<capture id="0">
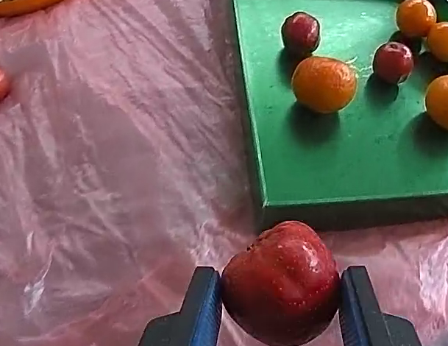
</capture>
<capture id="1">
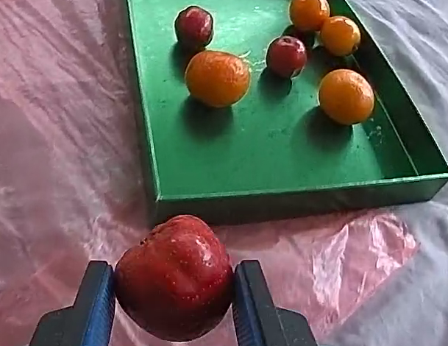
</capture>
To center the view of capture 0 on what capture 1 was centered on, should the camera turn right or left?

Right

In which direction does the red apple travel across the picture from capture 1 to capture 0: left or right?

Right

